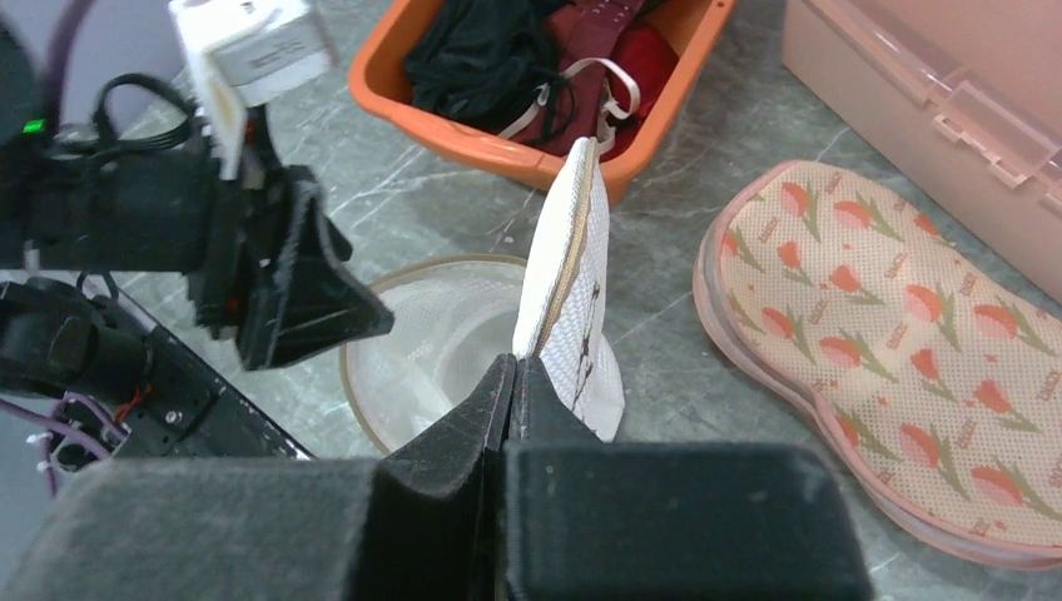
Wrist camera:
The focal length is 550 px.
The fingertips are 30.0 cm off the tabletop.
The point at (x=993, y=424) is 2.9 cm above the tabletop.
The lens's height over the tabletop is 44.3 cm.
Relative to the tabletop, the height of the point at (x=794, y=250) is 2.5 cm.
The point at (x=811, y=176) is 4.0 cm above the tabletop.
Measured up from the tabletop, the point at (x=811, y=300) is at 2.3 cm.
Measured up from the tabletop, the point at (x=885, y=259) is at 3.3 cm.
